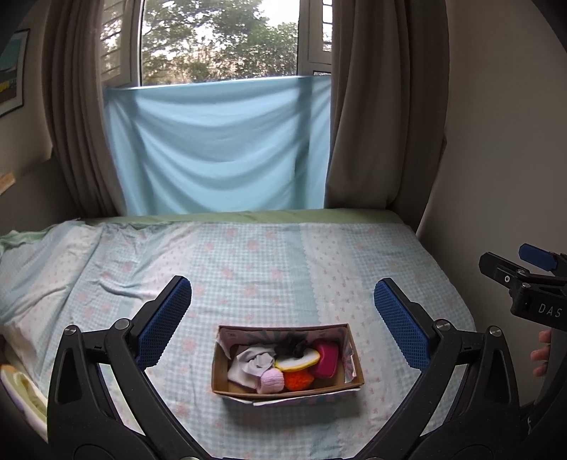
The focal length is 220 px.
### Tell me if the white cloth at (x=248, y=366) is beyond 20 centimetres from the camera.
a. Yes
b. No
a.

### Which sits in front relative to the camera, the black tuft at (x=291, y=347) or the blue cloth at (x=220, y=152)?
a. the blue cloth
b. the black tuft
b.

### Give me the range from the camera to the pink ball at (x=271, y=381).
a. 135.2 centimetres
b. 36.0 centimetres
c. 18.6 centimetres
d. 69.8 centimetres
b.

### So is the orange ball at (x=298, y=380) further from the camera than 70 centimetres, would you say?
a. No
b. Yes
a.

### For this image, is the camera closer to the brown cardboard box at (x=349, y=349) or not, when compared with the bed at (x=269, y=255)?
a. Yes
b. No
a.

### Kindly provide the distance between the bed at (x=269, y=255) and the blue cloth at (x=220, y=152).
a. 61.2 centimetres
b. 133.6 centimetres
a.

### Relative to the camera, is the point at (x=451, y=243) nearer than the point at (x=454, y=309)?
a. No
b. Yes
a.

